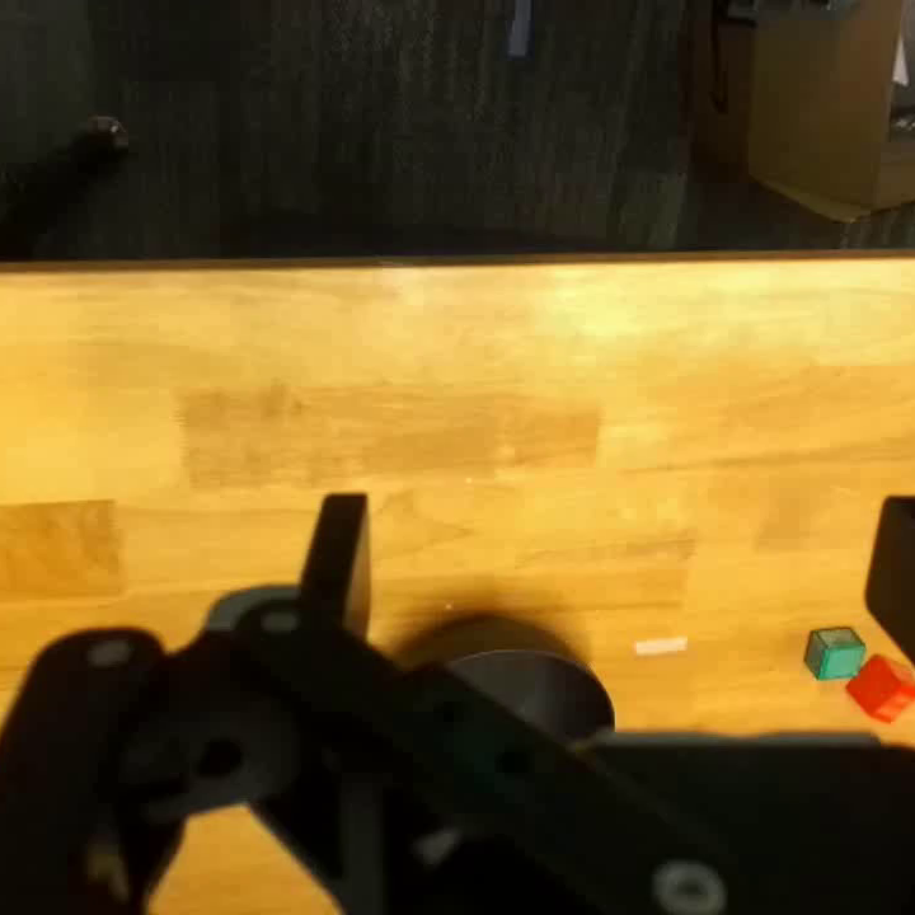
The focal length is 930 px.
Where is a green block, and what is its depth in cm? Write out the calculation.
Pixel: (835, 655)
Edge pixels: (805, 654), (867, 654)
Apparent size = 867 - 805 = 62 px
Real size ≈ 4.7 cm
Distance = focal length · real size / apparent size = 930 · 4.7 / 62 = 70.5 cm
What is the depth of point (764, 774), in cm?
9.2
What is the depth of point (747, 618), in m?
0.690
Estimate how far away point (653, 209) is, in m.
1.395
